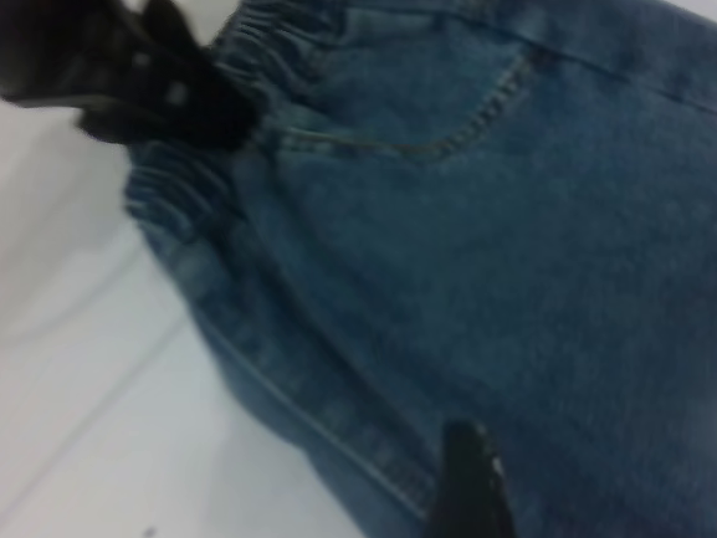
the depth at the spot at pixel (x=266, y=523)?

About 291 mm.

What depth does the camera see the spot at pixel (x=231, y=503) at?

About 299 mm.

Camera-to-spot at pixel (x=25, y=536) range?

About 322 mm.

Looking at this photo, what's the depth of the spot at pixel (x=131, y=536)?

About 308 mm.

What's the as-the-crow-flies distance from the spot at pixel (x=131, y=536) to the spot at pixel (x=60, y=487)?

About 44 mm.

What distance separates the spot at pixel (x=25, y=536) from the spot at pixel (x=201, y=536)?

About 84 mm.

